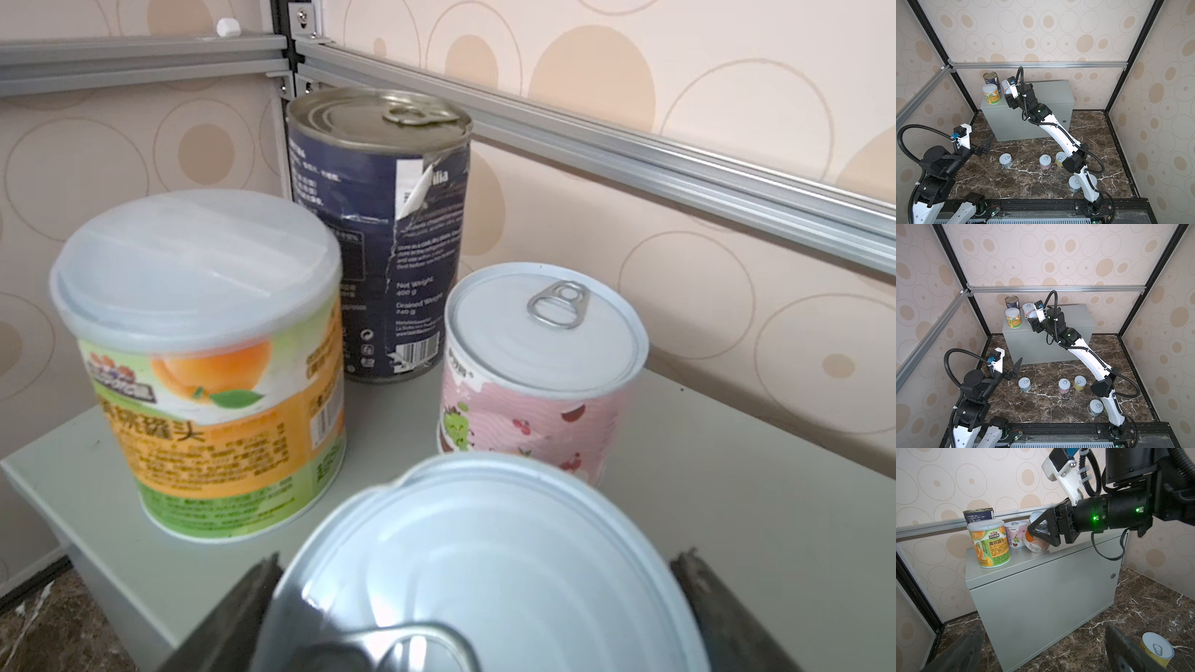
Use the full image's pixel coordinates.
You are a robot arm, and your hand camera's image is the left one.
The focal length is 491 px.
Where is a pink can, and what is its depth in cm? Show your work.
Location: (542, 366)
Edge pixels: (445, 347), (629, 385)
Size in the image = √((629 - 445)² + (385 - 347)²) = 188 px
Real size ≈ 6.3 cm
Distance = focal length · real size / size in the image = 491 · 6.3 / 188 = 16.5 cm
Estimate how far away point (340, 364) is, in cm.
17.2
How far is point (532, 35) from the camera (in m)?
0.376
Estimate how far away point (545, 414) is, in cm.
15.7
